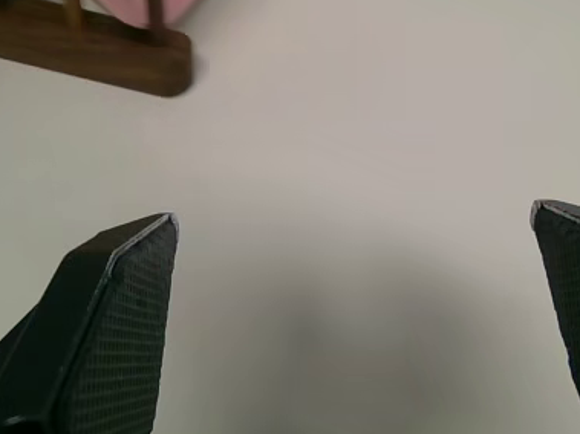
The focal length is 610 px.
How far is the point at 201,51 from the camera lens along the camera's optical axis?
278 mm

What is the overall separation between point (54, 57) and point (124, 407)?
0.21 meters

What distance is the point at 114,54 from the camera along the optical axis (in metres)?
0.24

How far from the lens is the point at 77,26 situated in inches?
9.47

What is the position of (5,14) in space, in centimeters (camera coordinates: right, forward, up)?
(-11.7, 24.5, 8.4)

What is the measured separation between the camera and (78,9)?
0.23 meters

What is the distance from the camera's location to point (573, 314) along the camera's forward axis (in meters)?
0.09

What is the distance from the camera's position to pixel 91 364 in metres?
0.07

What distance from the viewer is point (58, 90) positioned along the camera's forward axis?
25.2 centimetres

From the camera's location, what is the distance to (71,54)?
0.811ft

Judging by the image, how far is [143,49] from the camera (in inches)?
9.46

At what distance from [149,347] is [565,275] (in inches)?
2.49

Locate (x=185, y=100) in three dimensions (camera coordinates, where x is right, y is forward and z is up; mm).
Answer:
(-45, 257, 50)

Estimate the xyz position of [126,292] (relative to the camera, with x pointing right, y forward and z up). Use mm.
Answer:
(-21, 76, -9)
